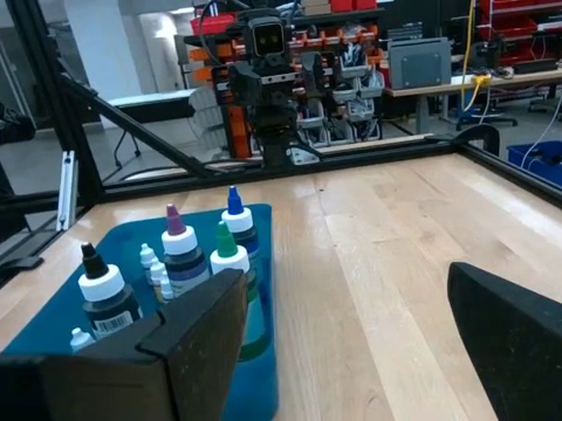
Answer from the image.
[request] how far do the fingers have to go forward to get to the bottles at (179, 252)
[reply] around 18.7 cm
[request] Gripper needs to go left or right to reach the bottles at (179, 252)?
[reply] left
